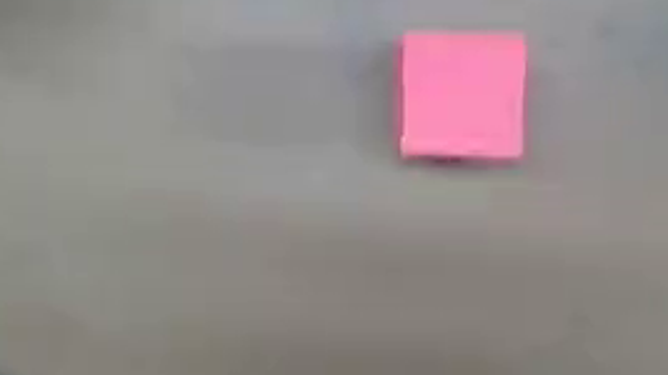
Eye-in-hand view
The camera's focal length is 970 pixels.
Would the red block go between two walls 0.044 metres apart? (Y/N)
N
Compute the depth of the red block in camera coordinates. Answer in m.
0.478 metres
